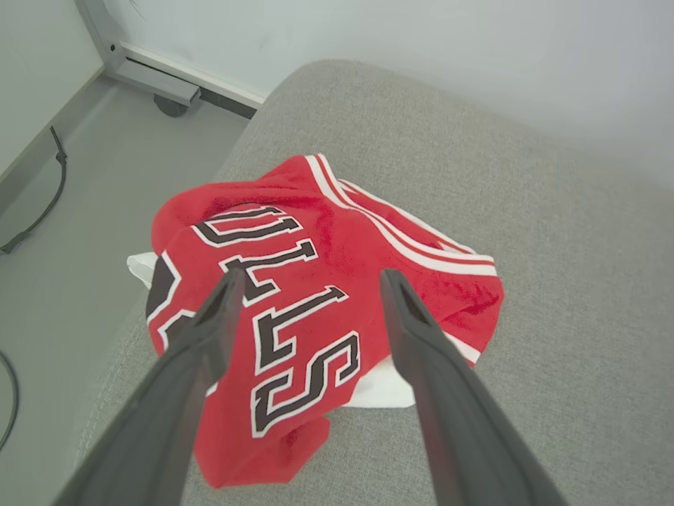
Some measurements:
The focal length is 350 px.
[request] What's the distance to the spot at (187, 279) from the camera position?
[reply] The camera is 0.159 m from the spot at (187, 279).
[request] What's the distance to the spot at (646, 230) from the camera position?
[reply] The camera is 0.328 m from the spot at (646, 230).
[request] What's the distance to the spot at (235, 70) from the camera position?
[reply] The camera is 0.615 m from the spot at (235, 70).
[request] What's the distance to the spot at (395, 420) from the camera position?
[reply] The camera is 0.226 m from the spot at (395, 420).
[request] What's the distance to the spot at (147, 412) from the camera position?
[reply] The camera is 0.059 m from the spot at (147, 412).
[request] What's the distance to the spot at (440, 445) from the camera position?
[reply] The camera is 0.066 m from the spot at (440, 445).
